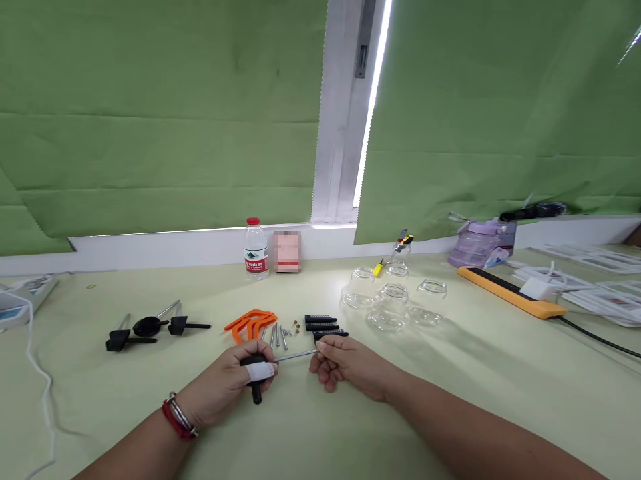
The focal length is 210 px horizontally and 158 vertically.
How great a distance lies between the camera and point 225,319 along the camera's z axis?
42.2 cm

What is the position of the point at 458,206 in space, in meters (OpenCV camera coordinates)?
(0.458, -0.150, 0.782)

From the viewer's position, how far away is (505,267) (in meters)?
0.76

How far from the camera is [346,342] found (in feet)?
1.06

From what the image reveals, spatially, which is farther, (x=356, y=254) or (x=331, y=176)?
(x=356, y=254)

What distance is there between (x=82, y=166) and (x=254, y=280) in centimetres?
54.6

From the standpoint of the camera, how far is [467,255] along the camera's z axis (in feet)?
2.40

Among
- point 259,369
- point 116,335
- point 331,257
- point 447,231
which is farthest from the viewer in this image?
point 447,231

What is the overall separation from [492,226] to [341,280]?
18.59 inches

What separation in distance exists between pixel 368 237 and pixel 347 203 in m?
0.17

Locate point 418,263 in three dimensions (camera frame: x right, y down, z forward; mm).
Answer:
(317, 105, 752)

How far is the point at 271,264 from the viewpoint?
0.61 meters

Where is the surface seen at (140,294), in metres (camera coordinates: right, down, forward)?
(-0.453, 0.184, 0.485)

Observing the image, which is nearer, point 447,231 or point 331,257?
point 331,257

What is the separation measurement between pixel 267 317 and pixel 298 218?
1.244 feet

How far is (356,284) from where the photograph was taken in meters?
0.58

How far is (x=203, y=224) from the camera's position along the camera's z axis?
0.57 m

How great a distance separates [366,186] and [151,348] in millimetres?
687

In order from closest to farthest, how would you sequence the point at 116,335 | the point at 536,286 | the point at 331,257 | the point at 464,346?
the point at 116,335 → the point at 464,346 → the point at 536,286 → the point at 331,257

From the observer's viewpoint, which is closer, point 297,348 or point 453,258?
point 297,348

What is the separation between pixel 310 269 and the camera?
2.206 ft

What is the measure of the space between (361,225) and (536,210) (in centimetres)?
73.7

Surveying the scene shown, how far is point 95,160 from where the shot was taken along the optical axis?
0.42 metres
